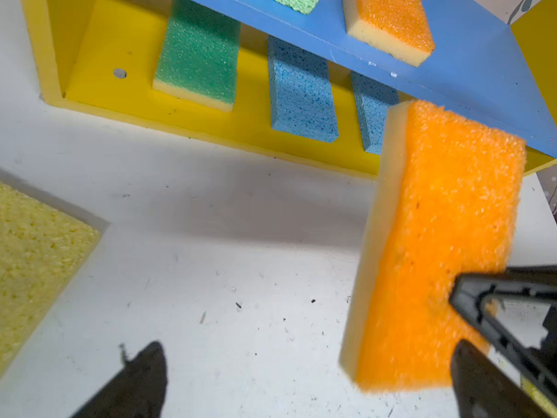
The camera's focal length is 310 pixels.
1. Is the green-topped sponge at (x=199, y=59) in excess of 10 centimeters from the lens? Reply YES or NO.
YES.
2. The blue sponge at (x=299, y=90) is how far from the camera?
Looking through the camera, the blue sponge at (x=299, y=90) is about 33.4 centimeters away.
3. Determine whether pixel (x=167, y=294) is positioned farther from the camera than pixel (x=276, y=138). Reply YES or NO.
NO.
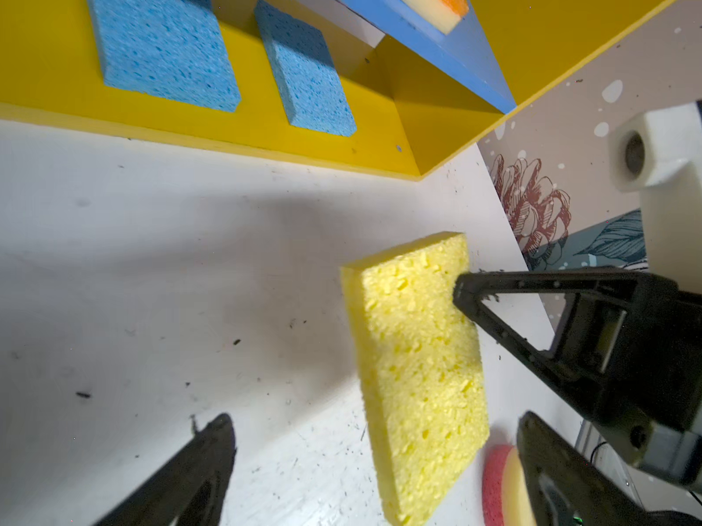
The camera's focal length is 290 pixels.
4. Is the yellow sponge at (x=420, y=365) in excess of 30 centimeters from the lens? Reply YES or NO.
NO.
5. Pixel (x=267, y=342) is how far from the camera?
Looking through the camera, pixel (x=267, y=342) is about 20.8 centimeters away.
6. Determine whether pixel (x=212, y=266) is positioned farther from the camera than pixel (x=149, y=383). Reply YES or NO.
YES.
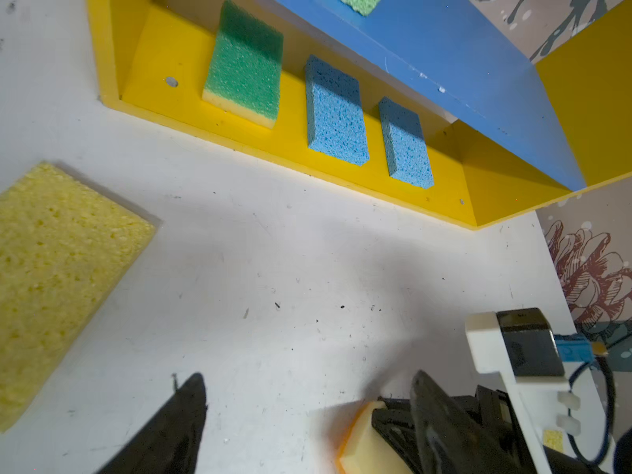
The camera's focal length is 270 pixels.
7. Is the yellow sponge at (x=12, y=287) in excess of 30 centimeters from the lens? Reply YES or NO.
NO.
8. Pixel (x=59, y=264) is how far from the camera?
Looking through the camera, pixel (x=59, y=264) is about 15.2 centimeters away.
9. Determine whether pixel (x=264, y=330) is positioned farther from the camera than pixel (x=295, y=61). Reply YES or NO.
NO.
